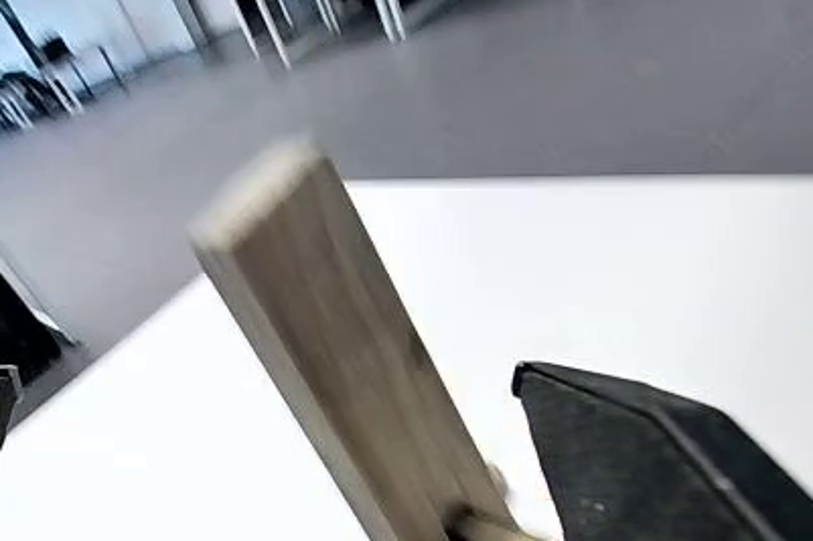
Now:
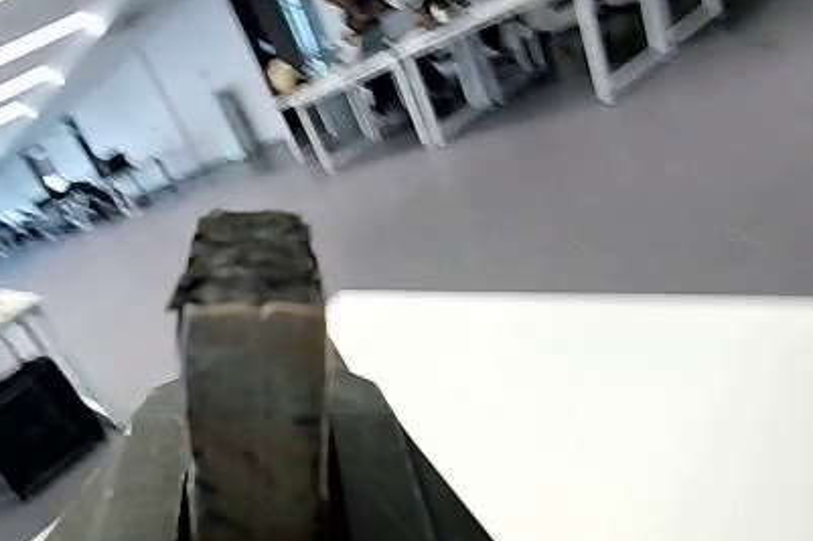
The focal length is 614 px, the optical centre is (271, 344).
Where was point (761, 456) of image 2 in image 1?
[802, 331]
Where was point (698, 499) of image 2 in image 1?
[729, 380]
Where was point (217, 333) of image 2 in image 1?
moved
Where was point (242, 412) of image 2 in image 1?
moved
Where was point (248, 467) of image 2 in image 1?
moved
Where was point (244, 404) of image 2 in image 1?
moved
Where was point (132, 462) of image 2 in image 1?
on the gripper
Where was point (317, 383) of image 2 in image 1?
on the gripper
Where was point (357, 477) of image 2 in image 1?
on the gripper
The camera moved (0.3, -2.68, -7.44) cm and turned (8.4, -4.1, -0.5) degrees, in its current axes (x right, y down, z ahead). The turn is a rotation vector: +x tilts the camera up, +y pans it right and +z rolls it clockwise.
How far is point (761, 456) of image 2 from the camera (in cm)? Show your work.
Same point in image 1: (802, 331)
Lens distortion: small
Corrected for the turn = (802, 331) rotated by (-8.4, 4.1, 0.5) degrees = (889, 429)
Shift in x = 889 - 761 = 128 px
Pixels from centre = 889 - 271 = 618 px
Depth = (focal length * move right - pixels from centre * move ahead) / shift = (614 * 0.3 - 618 * (-7.44)) / 128 = (184.2 - (-4597.92)) / 128 = 4782.12 / 128 = 37.4 cm
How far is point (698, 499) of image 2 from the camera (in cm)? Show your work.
Same point in image 1: (729, 380)
Lens distortion: small
Corrected for the turn = (729, 380) rotated by (-8.4, 4.1, 0.5) degrees = (811, 481)
Shift in x = 811 - 698 = 113 px
Pixels from centre = 811 - 271 = 540 px
Depth = (focal length * move right - pixels from centre * move ahead) / shift = (614 * 0.3 - 540 * (-7.44)) / 113 = (184.2 - (-4017.6)) / 113 = 4201.8 / 113 = 37.2 cm
